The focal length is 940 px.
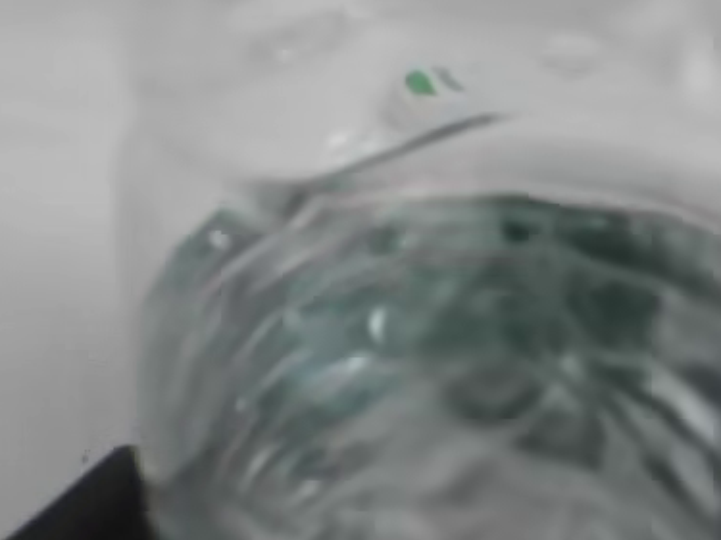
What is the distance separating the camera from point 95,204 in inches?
10.12

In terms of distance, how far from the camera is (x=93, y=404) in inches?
7.81

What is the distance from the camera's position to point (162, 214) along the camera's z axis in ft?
0.82

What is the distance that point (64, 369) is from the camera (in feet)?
0.68

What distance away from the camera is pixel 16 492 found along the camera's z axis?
181 millimetres

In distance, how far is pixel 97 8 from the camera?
364 millimetres

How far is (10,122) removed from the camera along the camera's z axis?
0.962 feet

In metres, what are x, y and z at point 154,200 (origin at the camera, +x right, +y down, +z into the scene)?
(-0.055, -0.019, 0.256)

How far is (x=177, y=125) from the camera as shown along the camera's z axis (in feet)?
0.95

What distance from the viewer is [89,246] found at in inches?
9.52
